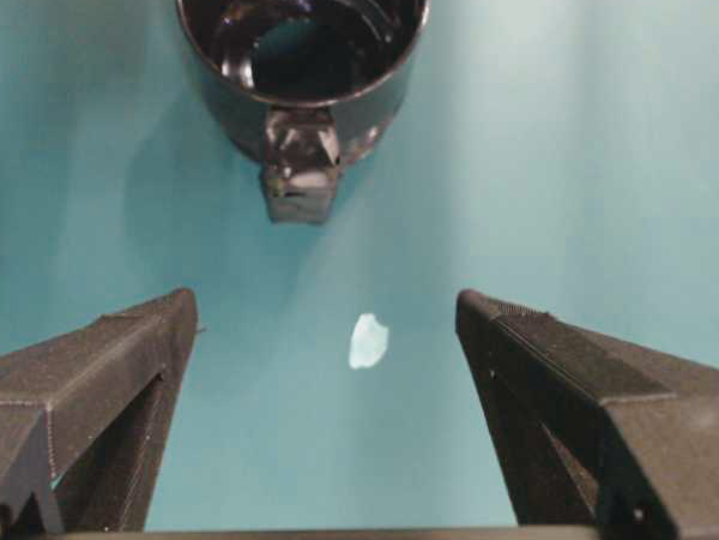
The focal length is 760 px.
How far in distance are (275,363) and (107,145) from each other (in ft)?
0.321

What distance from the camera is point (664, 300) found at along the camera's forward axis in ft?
0.885

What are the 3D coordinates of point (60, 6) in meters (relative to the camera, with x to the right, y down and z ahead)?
(-0.110, -0.097, 0.278)

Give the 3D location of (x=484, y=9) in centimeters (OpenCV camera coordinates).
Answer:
(4.7, -9.8, 28.8)

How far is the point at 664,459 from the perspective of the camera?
91mm

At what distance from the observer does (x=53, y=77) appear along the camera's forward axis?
27.2 centimetres

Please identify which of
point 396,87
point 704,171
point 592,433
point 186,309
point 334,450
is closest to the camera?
point 592,433

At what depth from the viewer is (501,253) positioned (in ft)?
0.884

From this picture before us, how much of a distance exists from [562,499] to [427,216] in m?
0.155

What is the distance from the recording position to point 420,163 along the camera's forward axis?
274 mm

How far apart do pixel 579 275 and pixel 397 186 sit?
7.1 centimetres

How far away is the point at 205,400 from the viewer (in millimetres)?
252

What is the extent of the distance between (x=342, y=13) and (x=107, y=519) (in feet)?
0.656

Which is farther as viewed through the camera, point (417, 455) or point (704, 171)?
point (704, 171)

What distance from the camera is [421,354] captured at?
0.854 ft

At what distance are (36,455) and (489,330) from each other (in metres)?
0.082

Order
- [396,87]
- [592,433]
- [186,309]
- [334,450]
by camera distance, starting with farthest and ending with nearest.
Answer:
1. [334,450]
2. [396,87]
3. [186,309]
4. [592,433]

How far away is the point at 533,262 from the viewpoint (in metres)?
0.269

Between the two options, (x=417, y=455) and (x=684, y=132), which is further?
(x=684, y=132)

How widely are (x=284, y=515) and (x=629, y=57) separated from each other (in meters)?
0.207

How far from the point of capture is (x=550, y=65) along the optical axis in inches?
11.24

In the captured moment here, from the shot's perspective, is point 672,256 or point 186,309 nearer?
point 186,309

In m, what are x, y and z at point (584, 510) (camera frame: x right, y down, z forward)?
(0.036, 0.039, 0.124)
